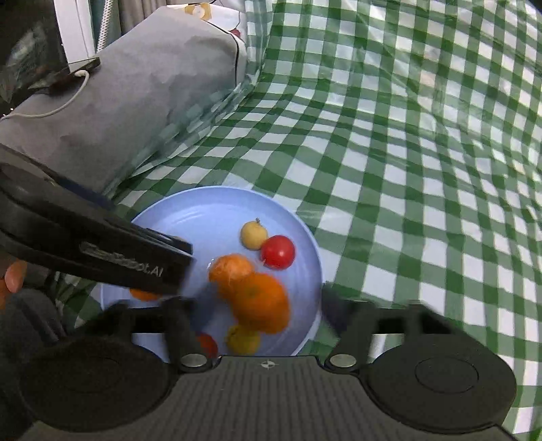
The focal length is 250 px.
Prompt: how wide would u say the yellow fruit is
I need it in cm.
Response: 2.7 cm

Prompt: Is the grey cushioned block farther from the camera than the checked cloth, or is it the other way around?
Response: the checked cloth

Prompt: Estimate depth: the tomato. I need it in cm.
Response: 21.8 cm

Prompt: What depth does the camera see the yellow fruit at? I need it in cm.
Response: 23.3 cm

